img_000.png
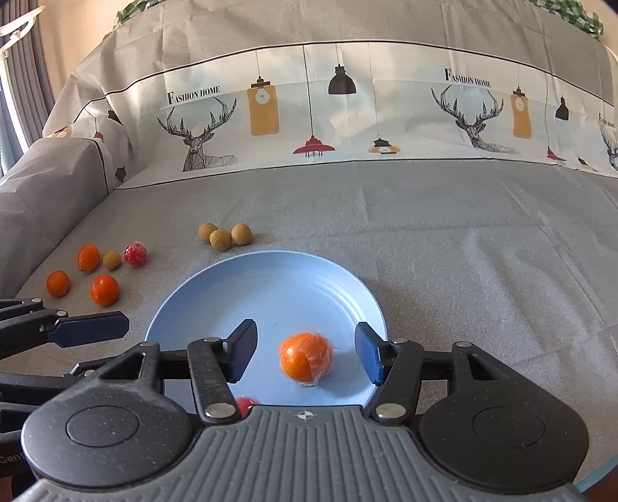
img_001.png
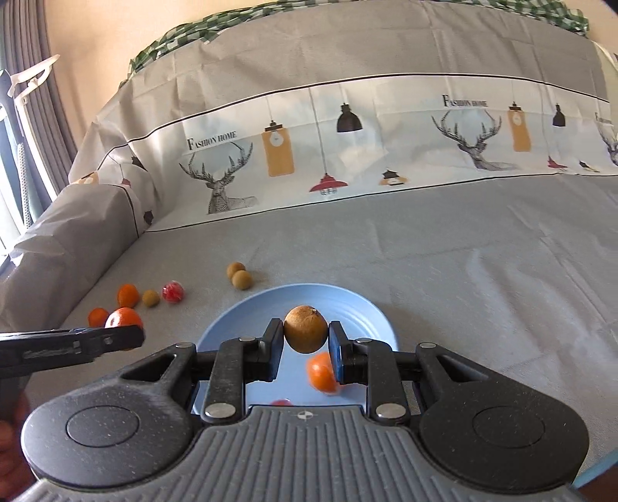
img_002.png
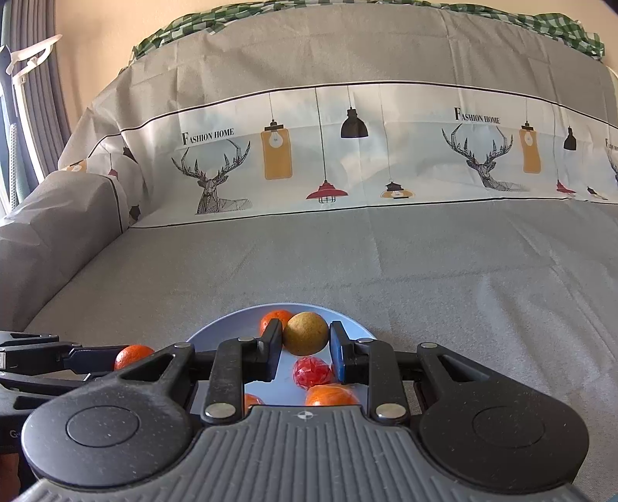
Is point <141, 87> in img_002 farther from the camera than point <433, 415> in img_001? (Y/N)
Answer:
Y
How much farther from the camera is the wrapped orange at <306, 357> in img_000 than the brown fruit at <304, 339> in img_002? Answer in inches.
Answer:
2.2 inches
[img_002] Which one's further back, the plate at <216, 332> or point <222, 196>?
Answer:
point <222, 196>
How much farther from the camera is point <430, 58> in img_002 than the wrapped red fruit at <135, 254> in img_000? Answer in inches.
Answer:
6.4 inches
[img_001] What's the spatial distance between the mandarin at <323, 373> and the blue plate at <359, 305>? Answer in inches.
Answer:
about 3.6 inches
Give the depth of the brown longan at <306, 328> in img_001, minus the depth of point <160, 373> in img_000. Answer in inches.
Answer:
2.4 inches
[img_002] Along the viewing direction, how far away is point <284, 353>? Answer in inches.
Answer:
about 9.9 inches
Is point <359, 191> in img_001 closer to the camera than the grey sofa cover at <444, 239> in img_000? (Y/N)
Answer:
N
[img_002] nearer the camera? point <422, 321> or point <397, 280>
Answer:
point <422, 321>
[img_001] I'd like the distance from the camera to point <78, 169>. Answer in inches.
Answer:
about 24.7 inches
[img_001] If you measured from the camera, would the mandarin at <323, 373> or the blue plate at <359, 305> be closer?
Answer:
the mandarin
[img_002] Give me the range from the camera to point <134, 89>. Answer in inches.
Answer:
about 21.6 inches
